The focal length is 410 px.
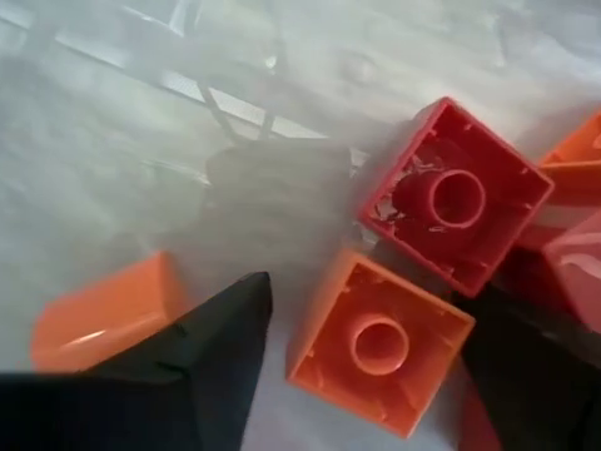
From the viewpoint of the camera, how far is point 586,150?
0.092m

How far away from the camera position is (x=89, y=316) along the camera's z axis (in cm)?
9.3

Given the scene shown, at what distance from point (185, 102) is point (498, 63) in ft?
0.271

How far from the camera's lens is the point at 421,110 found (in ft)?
0.336

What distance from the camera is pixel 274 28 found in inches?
4.08

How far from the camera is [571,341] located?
65 millimetres

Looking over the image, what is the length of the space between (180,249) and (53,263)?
0.033 metres

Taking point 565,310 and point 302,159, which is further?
point 302,159

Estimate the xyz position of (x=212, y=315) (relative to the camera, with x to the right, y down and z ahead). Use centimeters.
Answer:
(-1.7, 1.7, 8.0)

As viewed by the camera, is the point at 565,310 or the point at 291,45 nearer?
the point at 565,310

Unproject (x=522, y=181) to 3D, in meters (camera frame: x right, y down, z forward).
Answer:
(0.049, -0.010, 0.087)

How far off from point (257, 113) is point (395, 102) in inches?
1.42

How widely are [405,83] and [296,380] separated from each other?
0.077 meters

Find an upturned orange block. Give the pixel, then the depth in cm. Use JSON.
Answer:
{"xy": [380, 341], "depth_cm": 8.6}

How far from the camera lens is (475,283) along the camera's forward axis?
0.280 ft

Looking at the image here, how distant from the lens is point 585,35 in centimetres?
10.5

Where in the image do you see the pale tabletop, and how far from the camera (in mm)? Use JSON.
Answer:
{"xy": [84, 164], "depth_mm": 105}

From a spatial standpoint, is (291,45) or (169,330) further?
(291,45)

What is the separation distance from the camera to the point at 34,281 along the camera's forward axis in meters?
0.107

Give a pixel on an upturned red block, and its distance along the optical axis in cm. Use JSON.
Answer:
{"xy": [457, 193], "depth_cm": 8.9}
